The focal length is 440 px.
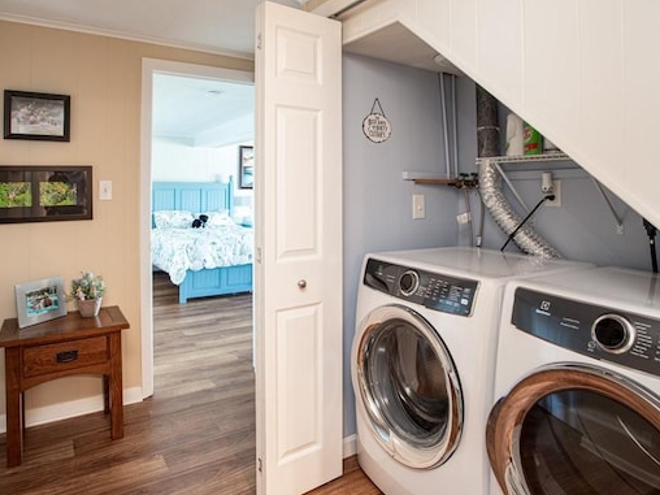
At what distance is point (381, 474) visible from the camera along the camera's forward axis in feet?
6.21

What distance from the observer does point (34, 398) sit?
2437 millimetres

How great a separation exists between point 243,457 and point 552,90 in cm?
201

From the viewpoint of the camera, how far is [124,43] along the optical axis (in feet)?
8.52

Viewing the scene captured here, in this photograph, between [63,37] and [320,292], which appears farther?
[63,37]

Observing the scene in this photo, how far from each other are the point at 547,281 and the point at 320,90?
1.16m

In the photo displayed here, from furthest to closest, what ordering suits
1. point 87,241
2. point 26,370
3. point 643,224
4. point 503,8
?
1. point 87,241
2. point 26,370
3. point 643,224
4. point 503,8

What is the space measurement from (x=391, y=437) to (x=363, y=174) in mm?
1171

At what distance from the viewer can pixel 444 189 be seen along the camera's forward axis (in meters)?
2.48

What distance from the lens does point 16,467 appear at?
2037mm

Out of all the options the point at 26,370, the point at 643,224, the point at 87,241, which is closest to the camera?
the point at 643,224

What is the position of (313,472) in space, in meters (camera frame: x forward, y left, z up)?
(1.93, 0.07, -0.98)

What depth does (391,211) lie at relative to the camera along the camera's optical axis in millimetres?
2271

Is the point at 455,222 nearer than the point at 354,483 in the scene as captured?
No

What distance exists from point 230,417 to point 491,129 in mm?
2100

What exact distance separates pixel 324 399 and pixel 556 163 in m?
1.47

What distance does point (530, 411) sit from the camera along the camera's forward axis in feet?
4.17

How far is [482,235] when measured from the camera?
2.44m

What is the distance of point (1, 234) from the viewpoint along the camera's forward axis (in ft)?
7.65

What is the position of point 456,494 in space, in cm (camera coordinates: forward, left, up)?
(152, -43, -84)

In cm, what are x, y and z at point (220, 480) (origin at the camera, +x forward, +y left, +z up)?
(198, 50, -105)

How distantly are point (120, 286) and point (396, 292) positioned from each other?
5.92 feet

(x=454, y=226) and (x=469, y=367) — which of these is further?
(x=454, y=226)
